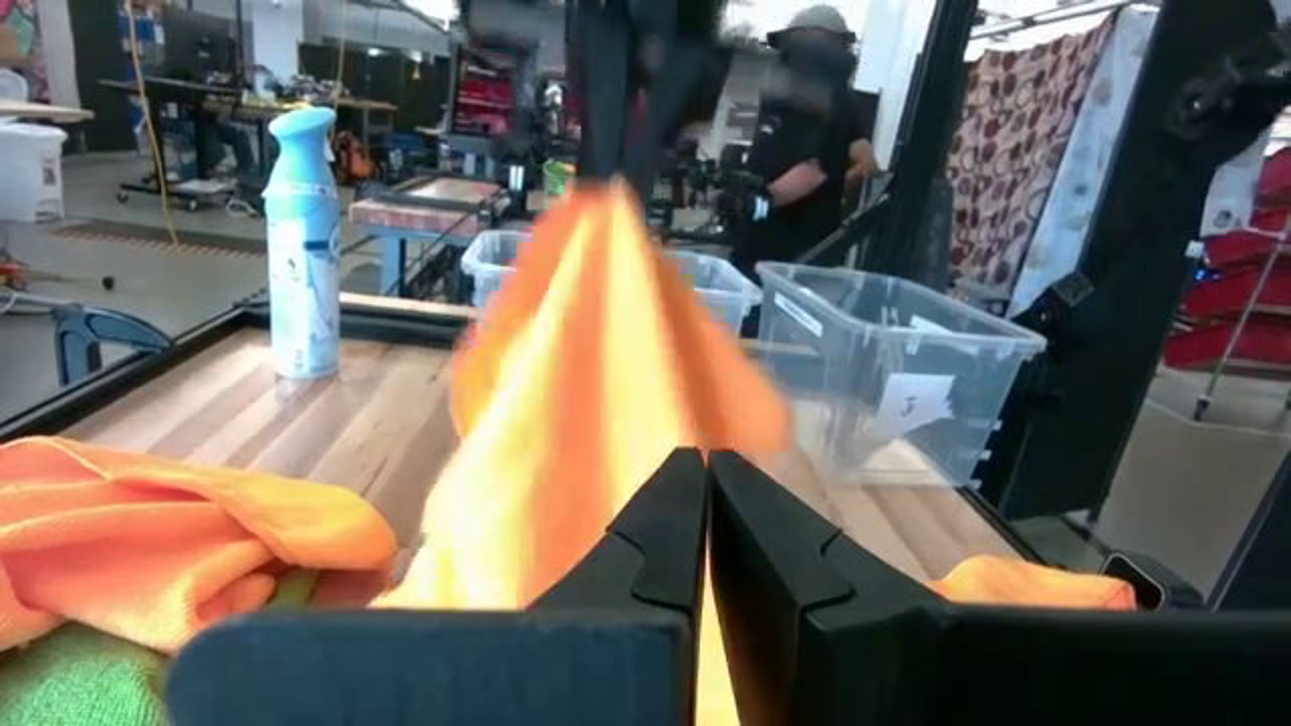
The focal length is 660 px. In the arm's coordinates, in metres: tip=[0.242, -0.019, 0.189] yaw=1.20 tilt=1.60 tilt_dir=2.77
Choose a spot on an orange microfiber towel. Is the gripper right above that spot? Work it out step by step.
Orange microfiber towel: pixel (989, 581)
Where the gripper would land: below the image
Gap right in the image: about 0.232 m
Gap up in the image: about 0.253 m
Image right, in the arm's axes = (cos(yaw), sin(yaw)) = (cos(1.20), sin(1.20)) = (0.362, 0.932)
Image up, in the arm's axes = (-sin(yaw), cos(yaw)) = (-0.932, 0.362)
Move = gap right * image right + gap up * image up = 0.232 * (0.362, 0.932) + 0.253 * (-0.932, 0.362) = (-0.152, 0.308) m
New position = tip + move = (0.242, -0.019) + (-0.152, 0.308) = (0.090, 0.289) m
Length of the move = sqrt((-0.152)^2 + 0.308^2) = 0.343 m
Lined up (within 0.02 m)? 0.343 >= 0.02, so no
